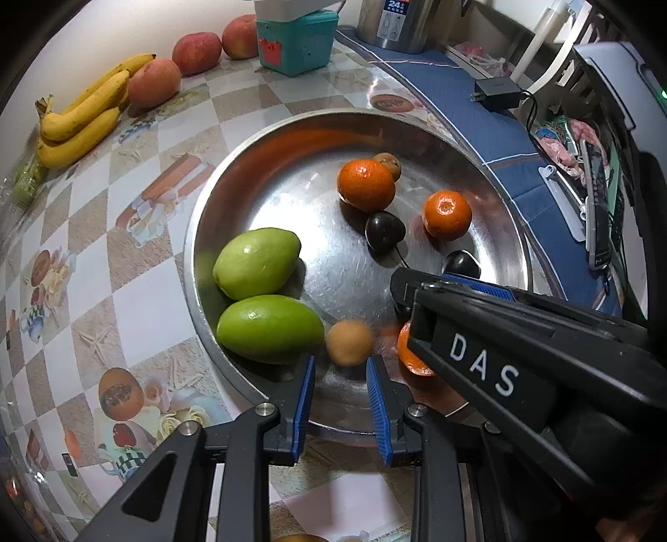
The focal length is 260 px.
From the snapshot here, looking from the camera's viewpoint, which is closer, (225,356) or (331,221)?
(225,356)

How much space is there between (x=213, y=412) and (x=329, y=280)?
4.50 inches

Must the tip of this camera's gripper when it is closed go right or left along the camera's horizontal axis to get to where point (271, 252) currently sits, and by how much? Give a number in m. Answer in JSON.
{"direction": "left", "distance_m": 0.035}

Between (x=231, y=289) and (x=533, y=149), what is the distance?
417 millimetres

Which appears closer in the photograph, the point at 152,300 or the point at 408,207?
the point at 152,300

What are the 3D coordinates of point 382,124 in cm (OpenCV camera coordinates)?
(3.6, -13.6, 17.2)

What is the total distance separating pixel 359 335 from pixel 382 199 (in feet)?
0.28

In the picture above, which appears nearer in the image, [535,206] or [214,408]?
[214,408]

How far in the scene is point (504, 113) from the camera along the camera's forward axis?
0.26 metres

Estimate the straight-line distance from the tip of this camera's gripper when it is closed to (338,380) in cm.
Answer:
2.5

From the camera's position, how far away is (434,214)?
15.9 centimetres

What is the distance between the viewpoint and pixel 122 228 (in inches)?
6.07

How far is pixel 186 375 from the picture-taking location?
13.8cm

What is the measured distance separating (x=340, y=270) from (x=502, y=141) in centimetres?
28.2

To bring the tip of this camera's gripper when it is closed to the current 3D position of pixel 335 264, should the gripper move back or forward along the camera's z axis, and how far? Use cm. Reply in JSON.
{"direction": "forward", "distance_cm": 3.6}

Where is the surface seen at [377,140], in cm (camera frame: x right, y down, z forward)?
(3.2, -12.6, 18.1)

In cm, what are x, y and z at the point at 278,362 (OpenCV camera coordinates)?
(-3.0, 3.5, 12.4)

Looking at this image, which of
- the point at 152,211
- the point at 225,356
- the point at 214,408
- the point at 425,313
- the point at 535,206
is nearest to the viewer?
the point at 425,313

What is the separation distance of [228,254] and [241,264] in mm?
11

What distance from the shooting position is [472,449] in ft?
0.20

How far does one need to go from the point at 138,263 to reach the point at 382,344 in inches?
7.40

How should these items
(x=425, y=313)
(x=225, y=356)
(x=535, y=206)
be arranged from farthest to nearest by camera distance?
(x=535, y=206) > (x=225, y=356) > (x=425, y=313)

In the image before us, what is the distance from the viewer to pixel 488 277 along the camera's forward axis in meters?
0.17

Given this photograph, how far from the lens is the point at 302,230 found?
0.557ft

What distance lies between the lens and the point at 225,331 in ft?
0.36

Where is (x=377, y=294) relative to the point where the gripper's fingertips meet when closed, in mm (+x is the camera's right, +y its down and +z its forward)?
(26, -34, 35)

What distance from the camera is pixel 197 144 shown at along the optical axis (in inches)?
7.03
